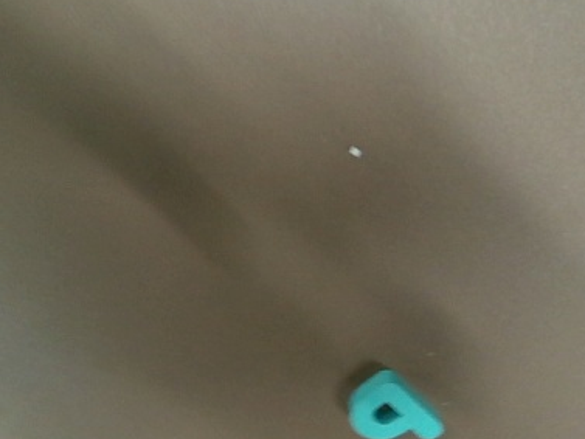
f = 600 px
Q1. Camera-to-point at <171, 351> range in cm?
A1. roughly 22.4 centimeters

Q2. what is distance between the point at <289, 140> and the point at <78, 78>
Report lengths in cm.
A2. roughly 7.0 centimeters

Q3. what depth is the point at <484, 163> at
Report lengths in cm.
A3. roughly 19.1 centimeters

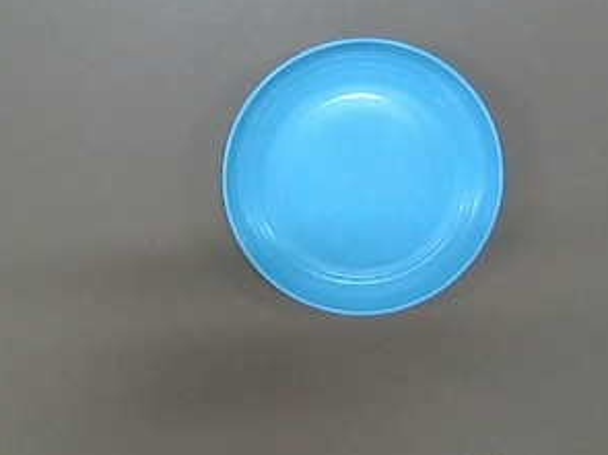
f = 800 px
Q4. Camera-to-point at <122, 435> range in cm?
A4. roughly 62.8 centimeters

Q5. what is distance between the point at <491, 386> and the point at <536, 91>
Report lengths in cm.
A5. roughly 22.6 centimeters

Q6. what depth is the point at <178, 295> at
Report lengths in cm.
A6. roughly 60.6 centimeters

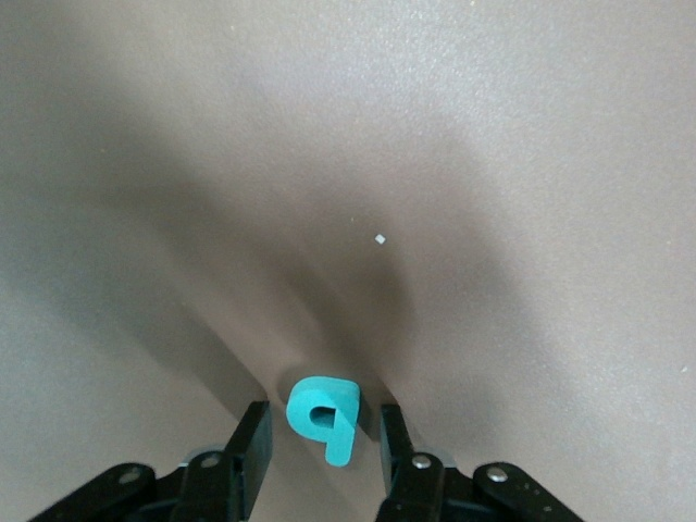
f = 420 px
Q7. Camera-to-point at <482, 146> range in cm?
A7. roughly 12.7 centimeters

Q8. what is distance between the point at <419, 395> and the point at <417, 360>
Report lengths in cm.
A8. roughly 1.4 centimeters

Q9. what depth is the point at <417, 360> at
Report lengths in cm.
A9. roughly 14.8 centimeters

